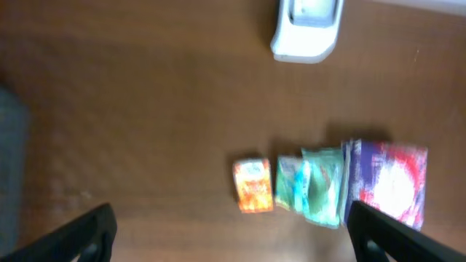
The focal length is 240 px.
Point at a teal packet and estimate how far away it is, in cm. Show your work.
Position in the image: (321, 212)
Opposite edges: (322, 150), (322, 225)
Span in the image = 225 - 150 = 75 px
Actual span ≈ 12.2 cm
Depth = focal length · actual span / span in the image = 240 · 12.2 / 75 = 39.0 cm
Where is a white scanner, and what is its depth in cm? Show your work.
Position in the image: (309, 17)
Opposite edges: (276, 31), (338, 31)
Span in the image = 338 - 276 = 62 px
Actual span ≈ 9.5 cm
Depth = focal length · actual span / span in the image = 240 · 9.5 / 62 = 36.8 cm
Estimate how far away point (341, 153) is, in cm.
39.4
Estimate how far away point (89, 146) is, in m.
0.366
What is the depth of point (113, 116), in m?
0.371
